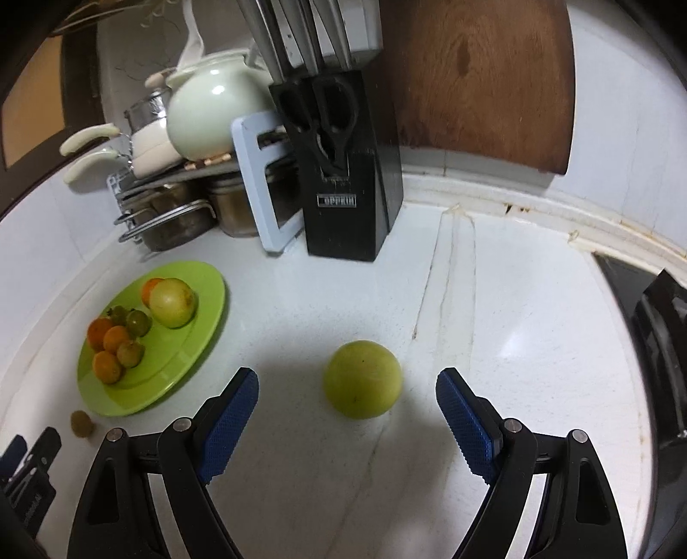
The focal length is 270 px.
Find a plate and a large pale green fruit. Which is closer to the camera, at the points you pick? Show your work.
Plate: at (172, 352), depth ≈ 20.7 cm
Large pale green fruit: at (363, 375), depth ≈ 14.1 cm
Comparison: 14.1 < 20.7
Answer: large pale green fruit
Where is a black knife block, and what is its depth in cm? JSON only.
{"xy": [351, 189], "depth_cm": 24.3}
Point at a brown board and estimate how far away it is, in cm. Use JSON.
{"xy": [466, 97], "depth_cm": 24.6}
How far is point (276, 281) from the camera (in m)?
0.279
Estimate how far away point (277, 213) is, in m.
0.290
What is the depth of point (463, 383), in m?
0.094
